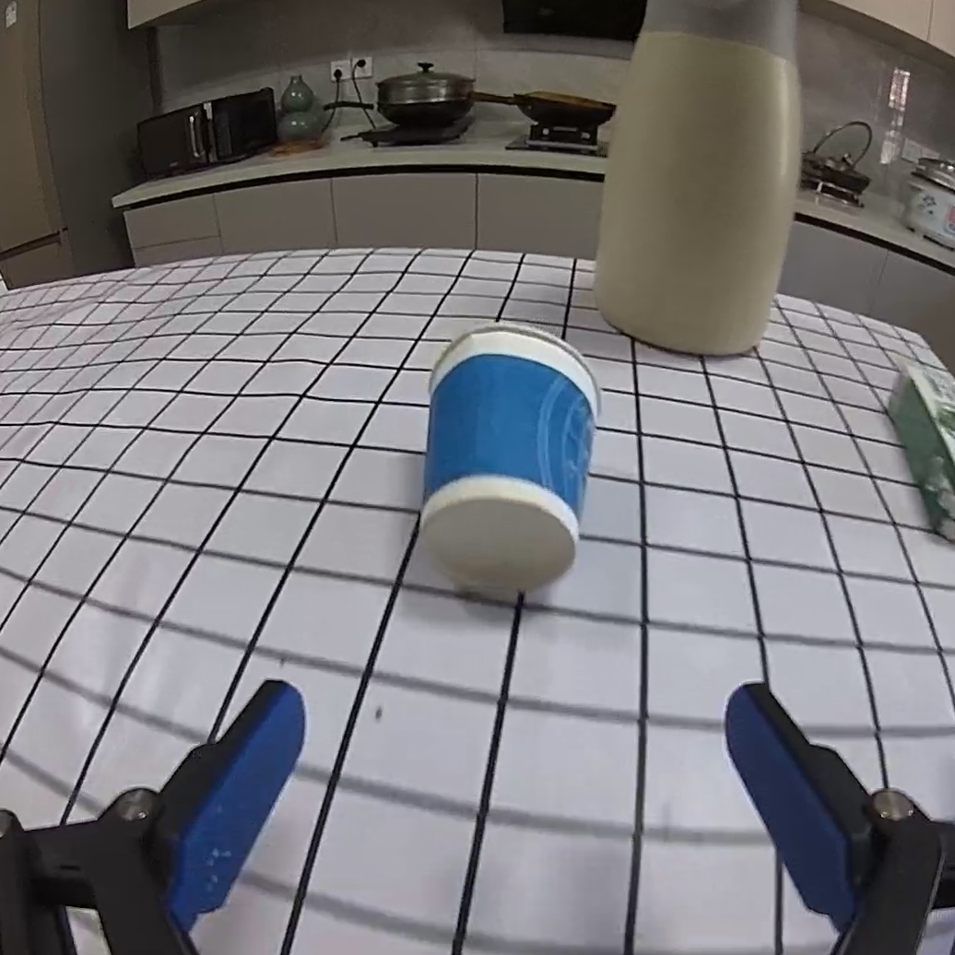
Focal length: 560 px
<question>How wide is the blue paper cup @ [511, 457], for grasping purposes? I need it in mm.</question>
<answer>It's about 55mm across.</answer>
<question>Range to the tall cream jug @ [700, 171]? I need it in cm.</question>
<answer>About 25.5cm.</answer>
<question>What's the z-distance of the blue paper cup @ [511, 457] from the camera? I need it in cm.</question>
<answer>17.2cm, roughly.</answer>
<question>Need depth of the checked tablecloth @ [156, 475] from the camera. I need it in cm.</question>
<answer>Somewhere near 24.2cm.</answer>
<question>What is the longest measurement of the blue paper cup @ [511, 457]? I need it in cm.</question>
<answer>It's 10.1cm long.</answer>
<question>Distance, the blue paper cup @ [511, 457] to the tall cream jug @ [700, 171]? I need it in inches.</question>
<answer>Roughly 8.8in in a straight line.</answer>
